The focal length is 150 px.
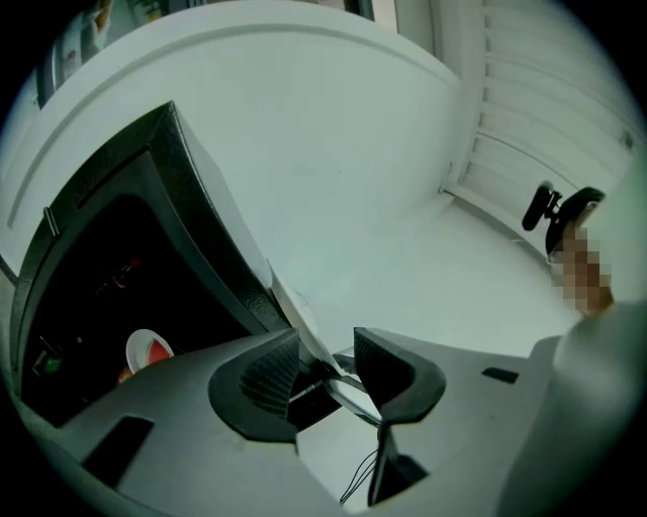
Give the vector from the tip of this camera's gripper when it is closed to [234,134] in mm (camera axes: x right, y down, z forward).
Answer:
(-237, -354, 170)

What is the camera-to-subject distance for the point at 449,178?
116.7 centimetres

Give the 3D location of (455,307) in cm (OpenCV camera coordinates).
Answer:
(64.9, 25.8, 61.9)

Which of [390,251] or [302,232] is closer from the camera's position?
[302,232]

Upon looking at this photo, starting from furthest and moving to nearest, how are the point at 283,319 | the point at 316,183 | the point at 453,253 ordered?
the point at 453,253 > the point at 316,183 > the point at 283,319

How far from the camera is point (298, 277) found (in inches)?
26.18

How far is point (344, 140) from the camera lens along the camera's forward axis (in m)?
0.453

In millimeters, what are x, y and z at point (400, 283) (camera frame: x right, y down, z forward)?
(374, 135, 728)

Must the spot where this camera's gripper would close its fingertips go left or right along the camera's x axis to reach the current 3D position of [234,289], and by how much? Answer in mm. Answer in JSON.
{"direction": "left", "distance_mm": 71}

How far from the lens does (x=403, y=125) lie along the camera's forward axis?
0.554 metres

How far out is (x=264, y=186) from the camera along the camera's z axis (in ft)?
1.314

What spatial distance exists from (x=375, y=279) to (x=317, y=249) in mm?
333

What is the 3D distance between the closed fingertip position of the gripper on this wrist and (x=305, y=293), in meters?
0.628

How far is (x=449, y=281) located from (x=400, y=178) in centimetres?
63.7

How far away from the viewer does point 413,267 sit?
2.550 ft

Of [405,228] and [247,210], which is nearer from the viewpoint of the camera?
[247,210]

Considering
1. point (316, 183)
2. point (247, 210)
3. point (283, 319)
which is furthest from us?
point (316, 183)

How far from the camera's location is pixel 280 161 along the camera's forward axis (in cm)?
38.6

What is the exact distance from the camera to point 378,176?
64.7 cm

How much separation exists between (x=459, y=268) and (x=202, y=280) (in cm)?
110.5

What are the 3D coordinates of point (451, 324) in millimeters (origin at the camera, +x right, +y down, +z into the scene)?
(590, 324, 573)

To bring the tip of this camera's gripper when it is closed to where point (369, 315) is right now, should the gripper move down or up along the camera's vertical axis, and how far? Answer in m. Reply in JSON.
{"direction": "down", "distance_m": 0.210}

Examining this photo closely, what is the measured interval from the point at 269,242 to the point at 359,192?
17.02 inches

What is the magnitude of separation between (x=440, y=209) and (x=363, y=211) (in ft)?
2.856

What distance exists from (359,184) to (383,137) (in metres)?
0.240

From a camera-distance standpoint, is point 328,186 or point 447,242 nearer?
point 328,186

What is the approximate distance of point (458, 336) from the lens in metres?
0.532
